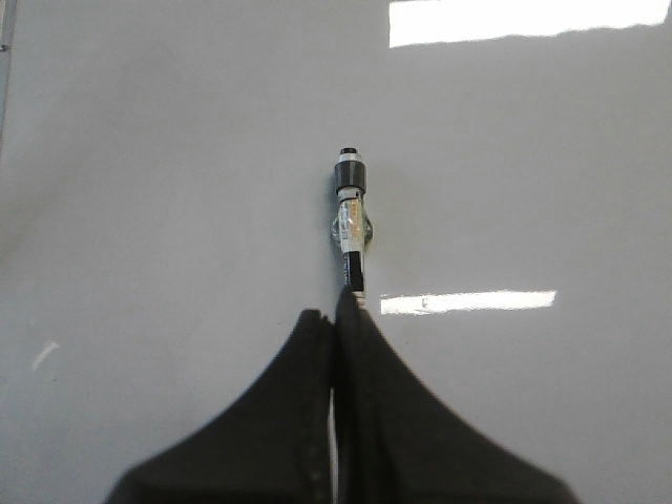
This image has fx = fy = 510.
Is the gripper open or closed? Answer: The gripper looks closed, with its dark fingers together.
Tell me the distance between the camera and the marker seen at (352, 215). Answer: 37.0 cm
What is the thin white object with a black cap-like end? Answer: A marker or pen
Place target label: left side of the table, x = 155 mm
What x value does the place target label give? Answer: The label gives an x value of 155 mm.
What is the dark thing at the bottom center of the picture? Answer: The robot's gripper
